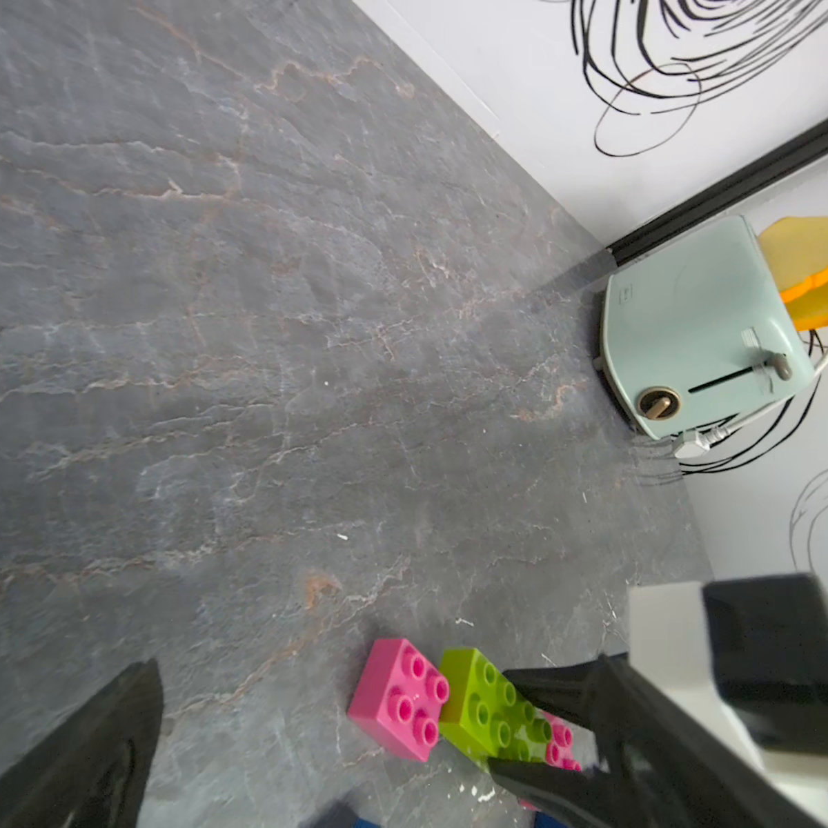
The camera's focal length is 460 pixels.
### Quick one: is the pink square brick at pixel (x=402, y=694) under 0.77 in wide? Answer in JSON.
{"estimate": false}

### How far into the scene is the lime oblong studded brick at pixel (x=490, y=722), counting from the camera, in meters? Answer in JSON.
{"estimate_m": 0.202}

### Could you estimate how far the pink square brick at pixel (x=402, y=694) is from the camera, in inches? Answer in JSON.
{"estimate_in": 7.4}

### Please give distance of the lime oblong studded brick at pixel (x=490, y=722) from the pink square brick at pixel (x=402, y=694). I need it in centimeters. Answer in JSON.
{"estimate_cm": 4.6}

